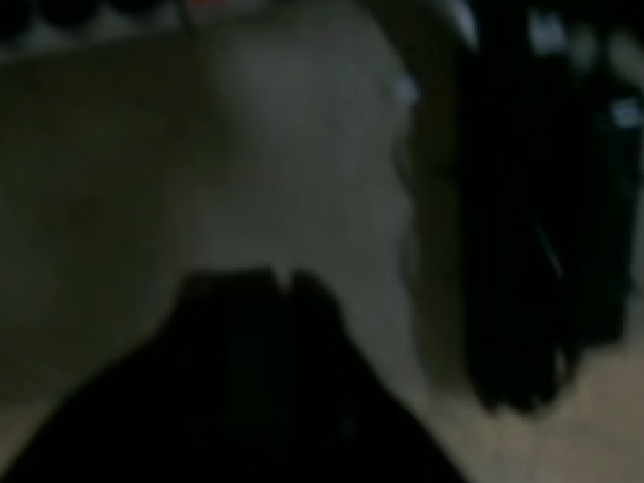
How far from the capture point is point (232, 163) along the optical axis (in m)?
0.525

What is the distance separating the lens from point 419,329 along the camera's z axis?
1.892 ft

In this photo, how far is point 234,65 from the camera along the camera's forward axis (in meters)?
0.502

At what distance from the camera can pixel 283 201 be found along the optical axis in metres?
0.537

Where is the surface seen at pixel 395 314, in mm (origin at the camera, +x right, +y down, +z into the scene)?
(47, 50, 572)

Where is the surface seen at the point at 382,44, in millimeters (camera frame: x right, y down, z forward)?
(31, -106, 503)

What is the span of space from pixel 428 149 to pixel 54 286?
24.9cm

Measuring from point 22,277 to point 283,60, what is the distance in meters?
0.213

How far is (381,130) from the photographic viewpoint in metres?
0.523

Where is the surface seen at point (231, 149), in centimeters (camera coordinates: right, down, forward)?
(-5.5, -5.3, 52.2)

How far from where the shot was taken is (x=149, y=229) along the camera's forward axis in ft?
1.761

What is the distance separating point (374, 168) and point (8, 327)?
26.0 cm

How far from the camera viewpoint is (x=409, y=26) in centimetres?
49.9

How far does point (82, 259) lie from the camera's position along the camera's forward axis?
542 millimetres

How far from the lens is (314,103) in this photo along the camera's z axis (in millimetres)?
515
